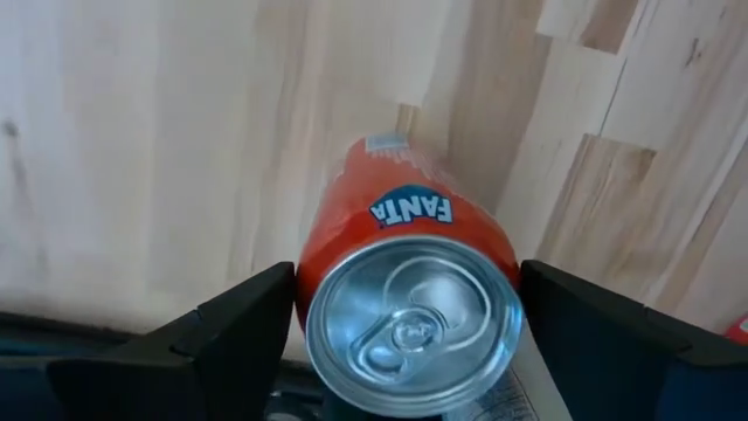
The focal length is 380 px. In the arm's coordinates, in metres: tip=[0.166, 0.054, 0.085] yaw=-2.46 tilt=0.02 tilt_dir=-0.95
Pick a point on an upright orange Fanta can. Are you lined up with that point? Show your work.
Upright orange Fanta can: pixel (408, 291)
Going straight down, the gripper lands at: (411, 279)
Offset right in the image ≈ -0.002 m
Offset up in the image ≈ 0.005 m, ignoring height (the point only appears below the landing spot because of the viewpoint)
Image right, in the arm's axes = (cos(yaw), sin(yaw)) = (cos(-2.46), sin(-2.46)) = (-0.777, -0.630)
Image up, in the arm's axes = (-sin(yaw), cos(yaw)) = (0.630, -0.777)
Move = offset right × image right + offset up × image up = -0.002 × (-0.777, -0.630) + 0.005 × (0.630, -0.777) = (0.005, -0.003) m
Goal = tip + move = (0.166, 0.054) + (0.005, -0.003) = (0.171, 0.051) m
Distance to move = √(0.005² + (-0.003)²) = 0.006 m
Lined up (within 0.02 m)? 0.006 < 0.02, so yes
